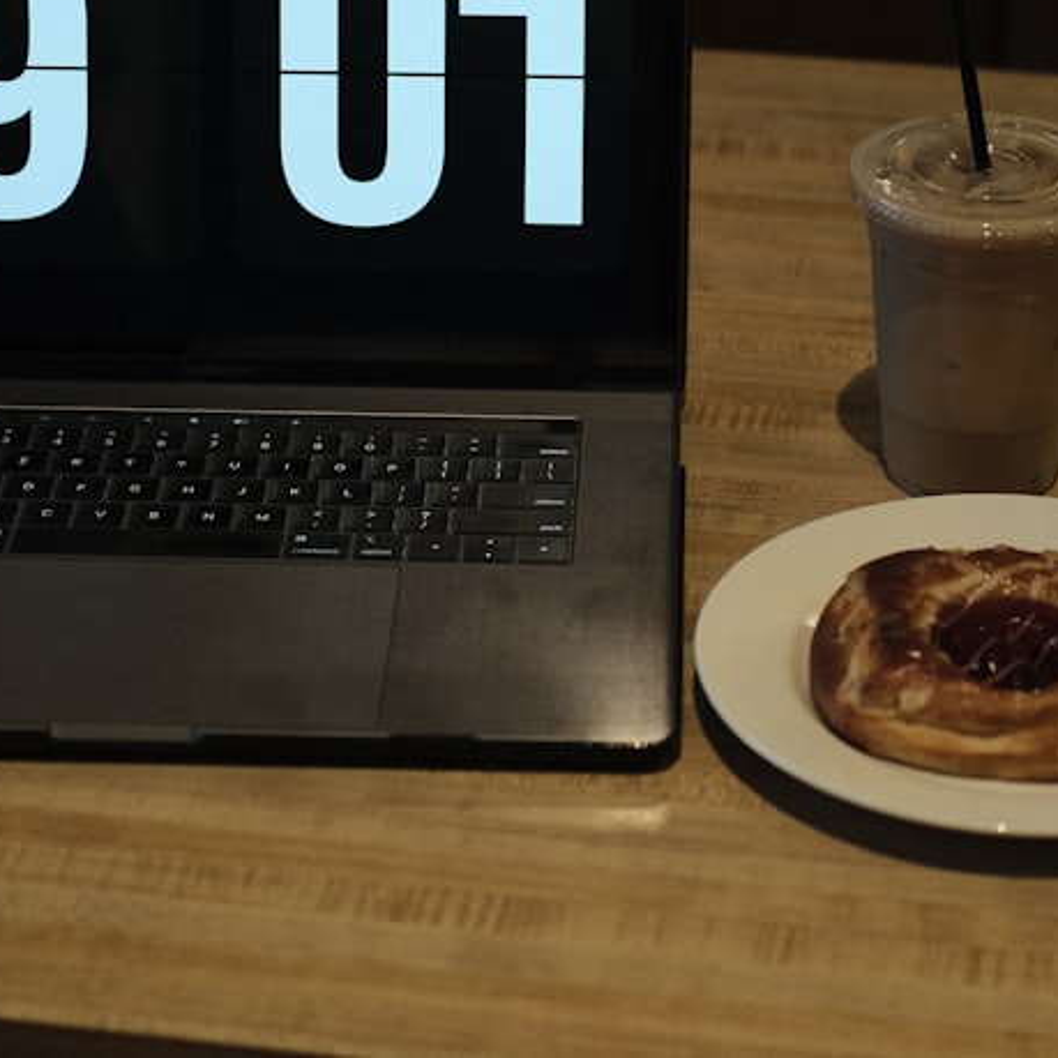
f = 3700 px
<question>Is the pastry in excess of 0.9 meters from the lens? Reply YES or NO.</question>
<answer>YES.</answer>
<question>Would you say point column 455, row 316 sits under 0.6 meters away from the camera? Reply YES or NO.</question>
<answer>NO.</answer>
<question>What is the distance between the camera and the laptop keyboard?</question>
<answer>About 1.26 meters.</answer>
<question>Tell me the distance between the camera and the plastic cup.</question>
<answer>About 1.28 meters.</answer>
<question>how far away is the clear plastic dome lid from the camera in this shot</question>
<answer>About 1.27 meters.</answer>
